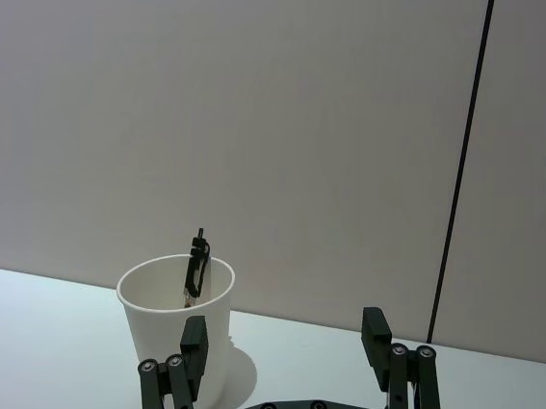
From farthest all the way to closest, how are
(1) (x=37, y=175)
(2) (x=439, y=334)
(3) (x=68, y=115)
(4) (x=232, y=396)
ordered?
(1) (x=37, y=175) > (3) (x=68, y=115) > (2) (x=439, y=334) > (4) (x=232, y=396)

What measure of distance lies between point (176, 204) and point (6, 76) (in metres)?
0.243

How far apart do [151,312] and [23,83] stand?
33.9cm

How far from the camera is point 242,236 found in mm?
414

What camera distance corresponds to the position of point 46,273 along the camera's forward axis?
514 mm

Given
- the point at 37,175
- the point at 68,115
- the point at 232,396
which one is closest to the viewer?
the point at 232,396

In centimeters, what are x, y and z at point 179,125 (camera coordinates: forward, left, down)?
(39.3, 9.6, -8.1)

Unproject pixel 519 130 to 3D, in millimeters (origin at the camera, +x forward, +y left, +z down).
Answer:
(307, -201, -61)

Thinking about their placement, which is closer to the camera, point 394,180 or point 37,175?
point 394,180

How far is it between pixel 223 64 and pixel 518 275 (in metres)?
0.337

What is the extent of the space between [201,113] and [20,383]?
307 millimetres

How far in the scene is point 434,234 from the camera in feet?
1.163

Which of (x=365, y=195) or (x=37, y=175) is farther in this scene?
(x=37, y=175)

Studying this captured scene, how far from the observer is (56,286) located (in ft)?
1.615

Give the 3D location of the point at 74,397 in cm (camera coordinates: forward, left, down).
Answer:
(33.2, 17.7, 17.2)

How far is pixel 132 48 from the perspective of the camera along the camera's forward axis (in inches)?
14.95

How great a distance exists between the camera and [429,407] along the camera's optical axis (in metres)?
0.120

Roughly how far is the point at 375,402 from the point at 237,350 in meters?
0.142

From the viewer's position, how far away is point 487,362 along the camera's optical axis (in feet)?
1.199

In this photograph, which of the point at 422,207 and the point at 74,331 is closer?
the point at 422,207

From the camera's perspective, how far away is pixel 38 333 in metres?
0.408

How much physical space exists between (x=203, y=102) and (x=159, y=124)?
2.26 inches

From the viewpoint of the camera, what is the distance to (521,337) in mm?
361
